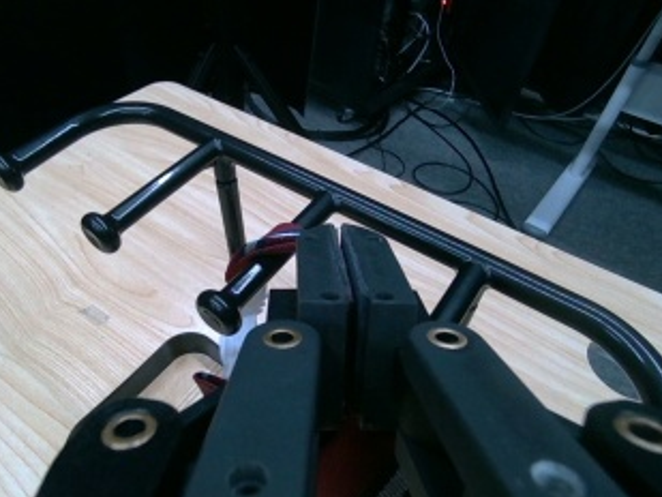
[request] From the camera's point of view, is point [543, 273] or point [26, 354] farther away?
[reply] point [543, 273]
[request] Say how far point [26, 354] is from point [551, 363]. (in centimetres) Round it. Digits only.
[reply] 35
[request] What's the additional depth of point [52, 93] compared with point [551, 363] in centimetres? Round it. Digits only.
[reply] 62
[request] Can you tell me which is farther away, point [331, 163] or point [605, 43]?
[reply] point [605, 43]
